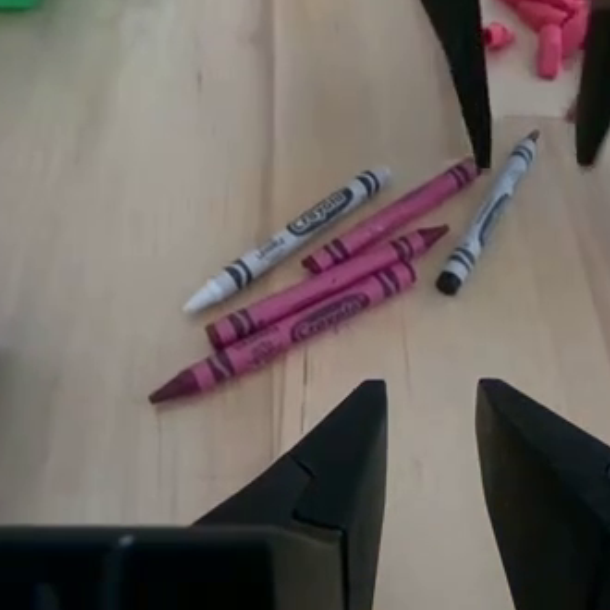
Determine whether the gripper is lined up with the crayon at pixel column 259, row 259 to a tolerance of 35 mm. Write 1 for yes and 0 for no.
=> 0
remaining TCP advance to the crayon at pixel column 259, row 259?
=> 0.096 m
